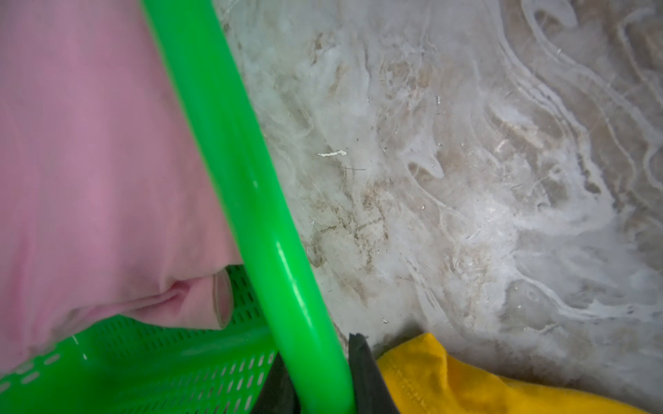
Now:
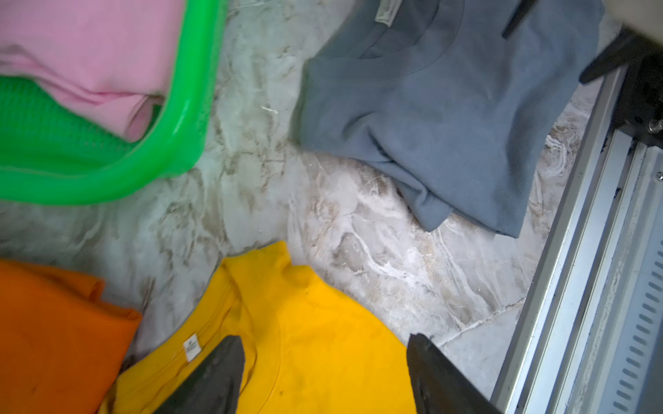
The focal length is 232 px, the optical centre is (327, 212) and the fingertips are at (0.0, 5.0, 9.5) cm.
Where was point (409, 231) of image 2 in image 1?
[624, 242]
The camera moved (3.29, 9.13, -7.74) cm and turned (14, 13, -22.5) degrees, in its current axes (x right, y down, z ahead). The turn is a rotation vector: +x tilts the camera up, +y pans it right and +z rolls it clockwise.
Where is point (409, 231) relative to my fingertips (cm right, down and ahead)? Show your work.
In image 1: (624, 242)
Lens distortion: small
With the camera's turn undone = (624, 242) rotated by (-14, -13, 22.5) degrees = (500, 381)
Parallax in y = 381 - 231 = 150 px
Pixels from centre = 381 - 212 = 169 px
Depth = (focal length * move down - pixels from centre * move ahead) / parallax = (232 * 9.13 - 169 * (-7.74)) / 150 = (2118.16 - (-1308.06)) / 150 = 3426.22 / 150 = 22.8 cm
Right of the camera = (x - centre x) * depth / focal length = (409 - 327) * 22.8 / 232 = 8.1 cm
Down from the camera = (y - centre y) * depth / focal length = (231 - 212) * 22.8 / 232 = 1.9 cm
From the fingertips = (right, down, depth) - fingertips = (8.1, 1.9, 22.8) - (0.0, 5.0, 9.5) = (8.1, -3.1, 13.3) cm
Between the fingers? no
